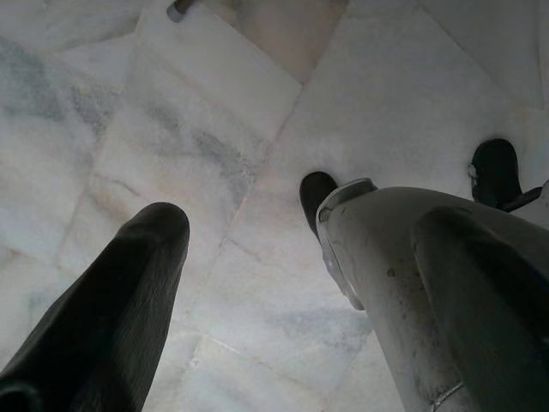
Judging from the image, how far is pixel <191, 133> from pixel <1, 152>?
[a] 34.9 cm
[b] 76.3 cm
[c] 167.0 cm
a
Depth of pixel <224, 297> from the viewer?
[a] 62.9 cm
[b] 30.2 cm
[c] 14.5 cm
a
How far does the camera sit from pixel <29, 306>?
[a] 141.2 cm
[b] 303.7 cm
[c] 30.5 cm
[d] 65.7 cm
d
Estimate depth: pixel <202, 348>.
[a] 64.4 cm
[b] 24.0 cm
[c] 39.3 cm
a
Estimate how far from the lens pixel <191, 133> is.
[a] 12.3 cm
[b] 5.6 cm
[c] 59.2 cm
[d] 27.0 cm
c
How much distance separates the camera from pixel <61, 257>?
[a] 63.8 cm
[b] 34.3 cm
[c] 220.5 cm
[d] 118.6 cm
a
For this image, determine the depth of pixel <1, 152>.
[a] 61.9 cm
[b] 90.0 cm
a
